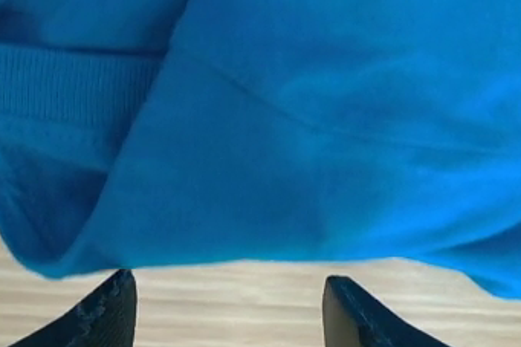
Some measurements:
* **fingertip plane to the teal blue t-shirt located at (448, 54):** 1.3 in
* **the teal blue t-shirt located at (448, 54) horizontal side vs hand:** Right
